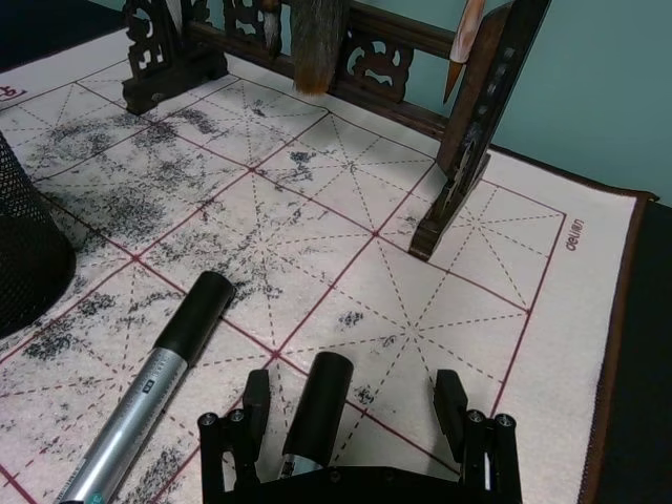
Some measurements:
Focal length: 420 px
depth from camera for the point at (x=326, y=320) The point at (x=326, y=320) sits about 0.21 metres away.
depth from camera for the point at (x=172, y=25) The point at (x=172, y=25) sits about 0.31 metres away.
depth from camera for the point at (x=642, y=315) The point at (x=642, y=315) sits about 0.23 metres away.
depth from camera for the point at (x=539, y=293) The point at (x=539, y=293) sits about 0.24 metres away.
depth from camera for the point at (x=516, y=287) The point at (x=516, y=287) sits about 0.24 metres away.
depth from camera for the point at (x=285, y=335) The point at (x=285, y=335) sits about 0.21 metres away.
